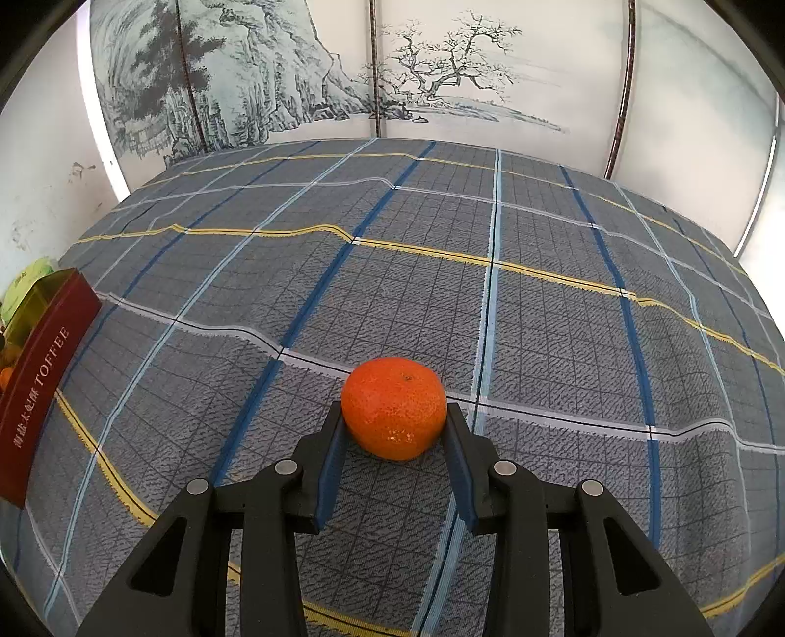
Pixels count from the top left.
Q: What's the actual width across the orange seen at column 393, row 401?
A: Around 3.8 cm
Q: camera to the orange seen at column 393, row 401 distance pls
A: Around 10.1 cm
